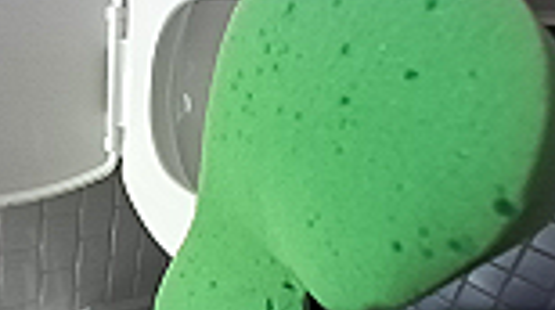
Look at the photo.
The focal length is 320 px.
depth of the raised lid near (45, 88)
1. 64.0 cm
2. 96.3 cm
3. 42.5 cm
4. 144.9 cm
3.
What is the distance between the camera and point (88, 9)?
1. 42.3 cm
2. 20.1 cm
1.
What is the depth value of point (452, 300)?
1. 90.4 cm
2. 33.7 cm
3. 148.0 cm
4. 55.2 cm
4.
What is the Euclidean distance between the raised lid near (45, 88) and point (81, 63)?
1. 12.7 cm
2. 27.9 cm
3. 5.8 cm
3.
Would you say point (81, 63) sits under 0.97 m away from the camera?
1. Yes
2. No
1.
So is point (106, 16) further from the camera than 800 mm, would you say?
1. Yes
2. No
2.
